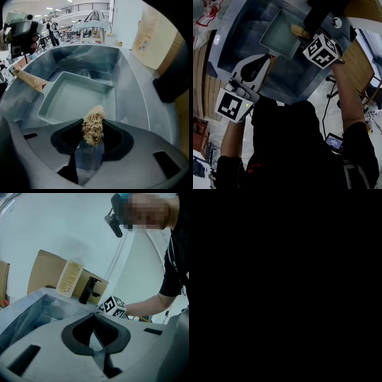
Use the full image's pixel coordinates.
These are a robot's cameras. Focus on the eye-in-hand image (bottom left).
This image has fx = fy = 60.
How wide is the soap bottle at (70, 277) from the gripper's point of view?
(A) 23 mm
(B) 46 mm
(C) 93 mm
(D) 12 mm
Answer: C
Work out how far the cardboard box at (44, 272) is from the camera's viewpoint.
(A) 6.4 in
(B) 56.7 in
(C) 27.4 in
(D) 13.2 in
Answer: D
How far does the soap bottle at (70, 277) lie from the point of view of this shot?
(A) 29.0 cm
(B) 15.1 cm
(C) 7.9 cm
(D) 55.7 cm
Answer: A
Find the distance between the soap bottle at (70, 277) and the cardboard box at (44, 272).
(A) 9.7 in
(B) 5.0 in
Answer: A
